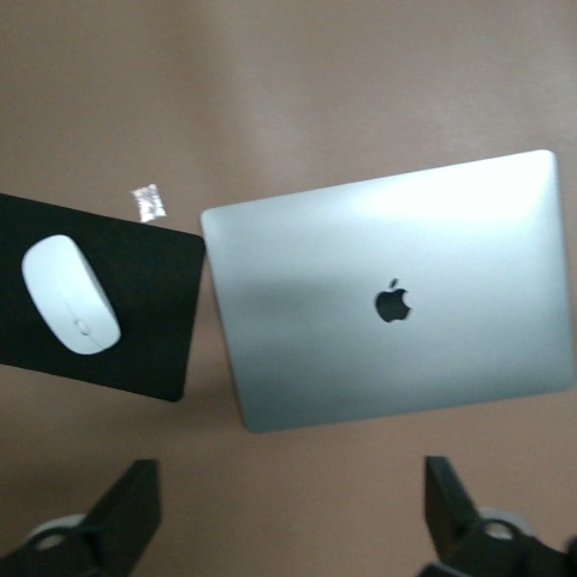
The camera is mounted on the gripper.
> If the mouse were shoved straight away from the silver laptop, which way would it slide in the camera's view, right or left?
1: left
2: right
1
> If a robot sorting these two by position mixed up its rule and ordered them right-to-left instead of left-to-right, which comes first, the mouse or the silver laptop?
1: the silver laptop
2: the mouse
1
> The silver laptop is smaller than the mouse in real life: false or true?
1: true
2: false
2
